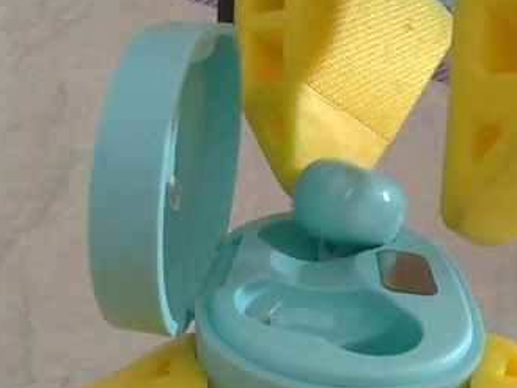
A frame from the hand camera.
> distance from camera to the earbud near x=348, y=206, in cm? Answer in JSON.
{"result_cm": 9.8}
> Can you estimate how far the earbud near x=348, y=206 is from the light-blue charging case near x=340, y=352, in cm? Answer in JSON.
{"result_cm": 3.0}
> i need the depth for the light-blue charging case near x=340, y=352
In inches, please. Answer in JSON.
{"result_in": 2.8}
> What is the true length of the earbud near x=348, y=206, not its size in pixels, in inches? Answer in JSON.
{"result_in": 0.7}
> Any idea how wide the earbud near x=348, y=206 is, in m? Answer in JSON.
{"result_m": 0.013}
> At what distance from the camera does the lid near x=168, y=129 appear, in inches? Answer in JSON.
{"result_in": 2.5}
